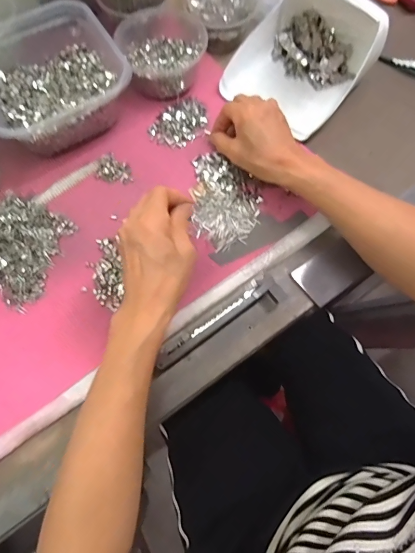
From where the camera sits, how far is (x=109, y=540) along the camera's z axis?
0.812ft

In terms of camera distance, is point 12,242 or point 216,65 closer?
point 12,242

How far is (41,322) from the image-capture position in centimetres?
37.5

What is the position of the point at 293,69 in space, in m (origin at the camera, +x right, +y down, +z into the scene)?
(0.117, -0.286, 0.494)

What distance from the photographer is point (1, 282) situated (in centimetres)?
38.3

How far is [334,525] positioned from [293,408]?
8.25 inches

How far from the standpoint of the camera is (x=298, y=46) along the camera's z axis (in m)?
0.493

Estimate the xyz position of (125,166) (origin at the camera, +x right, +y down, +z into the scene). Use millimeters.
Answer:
(-102, -137, 435)

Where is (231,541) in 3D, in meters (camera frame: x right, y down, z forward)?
(0.031, 0.348, 0.477)

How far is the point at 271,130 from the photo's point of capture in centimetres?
38.0

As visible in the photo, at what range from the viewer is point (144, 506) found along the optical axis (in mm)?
854

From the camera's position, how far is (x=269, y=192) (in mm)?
428

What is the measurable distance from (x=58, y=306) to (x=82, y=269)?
0.156 ft

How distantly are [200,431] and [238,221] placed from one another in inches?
12.88

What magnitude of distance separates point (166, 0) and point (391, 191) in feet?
1.293

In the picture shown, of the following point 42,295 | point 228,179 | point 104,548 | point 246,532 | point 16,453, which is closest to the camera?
point 104,548

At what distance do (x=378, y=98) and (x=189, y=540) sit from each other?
635 mm

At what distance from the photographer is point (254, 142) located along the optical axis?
0.380m

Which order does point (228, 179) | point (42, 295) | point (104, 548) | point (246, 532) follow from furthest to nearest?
point (246, 532), point (228, 179), point (42, 295), point (104, 548)

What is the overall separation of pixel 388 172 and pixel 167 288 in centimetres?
35.0

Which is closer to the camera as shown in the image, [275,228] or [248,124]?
[248,124]

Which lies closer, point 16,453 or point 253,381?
point 16,453

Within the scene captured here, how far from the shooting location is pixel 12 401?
1.134 ft
